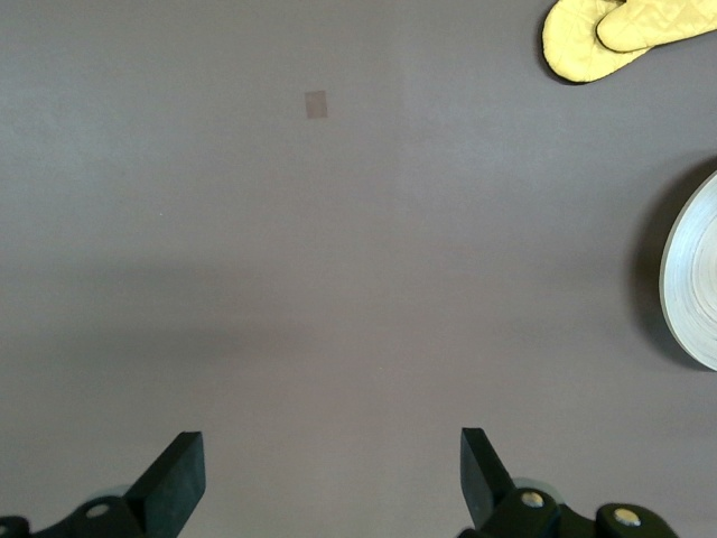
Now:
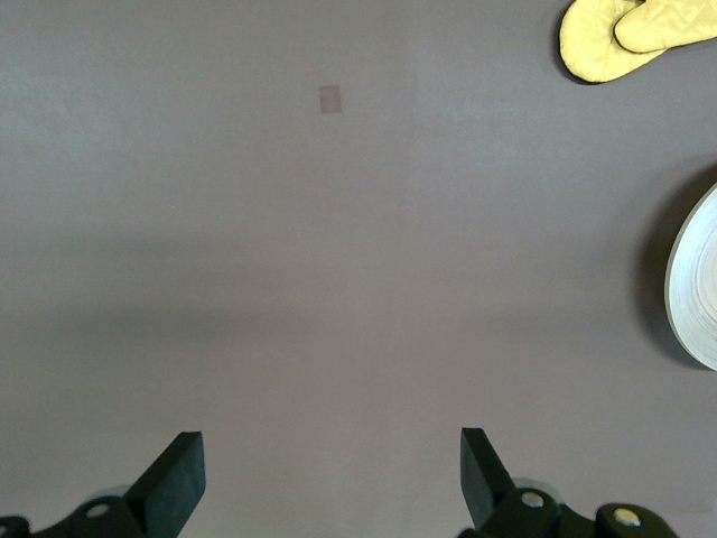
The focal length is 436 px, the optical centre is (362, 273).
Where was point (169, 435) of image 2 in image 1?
[160, 447]
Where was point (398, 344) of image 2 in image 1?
[390, 350]
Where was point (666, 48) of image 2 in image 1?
[649, 47]
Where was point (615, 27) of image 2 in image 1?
[597, 27]
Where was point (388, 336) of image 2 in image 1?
[380, 342]
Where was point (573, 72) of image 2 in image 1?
[557, 72]
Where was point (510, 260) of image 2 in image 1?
[502, 262]
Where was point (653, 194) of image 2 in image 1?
[644, 193]
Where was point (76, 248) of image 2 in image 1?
[65, 257]
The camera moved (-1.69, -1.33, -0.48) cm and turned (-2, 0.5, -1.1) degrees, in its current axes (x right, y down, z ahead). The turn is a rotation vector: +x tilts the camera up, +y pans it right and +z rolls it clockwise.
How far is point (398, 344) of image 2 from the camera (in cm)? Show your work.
Same point in image 1: (390, 350)
Lens distortion: small
Without the rotation = (390, 350) rotated by (2, -0.5, 1.1) degrees = (385, 335)
Parallax in x = 385 − 398 = -13 px
Pixels from centre = 385 − 362 = 23 px
Depth = (focal length × move right − pixels from centre × move ahead) ÷ parallax = (436 × (-1.69) − 23 × (-0.48)) ÷ (-13) = (-736.84 − (-11.04)) ÷ (-13) = -725.8 ÷ (-13) = 55.8 cm
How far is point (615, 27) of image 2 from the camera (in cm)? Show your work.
Same point in image 1: (597, 27)
Lens distortion: small
Without the rotation = (597, 27) rotated by (2, -0.5, 1.1) degrees = (602, 12)
Parallax in y = 12 − 27 = -15 px
Pixels from centre = 12 − 273 = -261 px
Depth = (focal length × move down − pixels from centre × move ahead) ÷ parallax = (436 × (-1.33) − (-261) × (-0.48)) ÷ (-15) = (-579.88 − 125.28) ÷ (-15) = -705.16 ÷ (-15) = 47.0 cm
